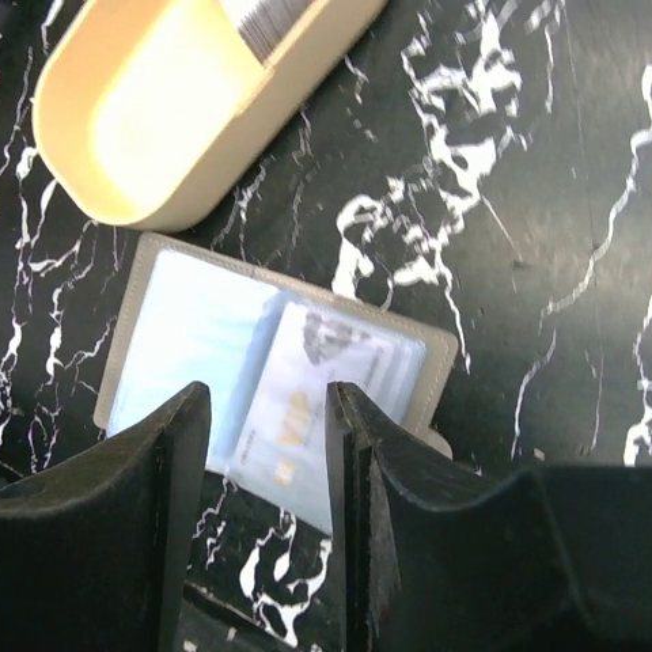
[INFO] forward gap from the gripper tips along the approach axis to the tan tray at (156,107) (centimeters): 18.7
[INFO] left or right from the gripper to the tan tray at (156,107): left
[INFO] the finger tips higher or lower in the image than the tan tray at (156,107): lower
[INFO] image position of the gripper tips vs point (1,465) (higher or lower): higher
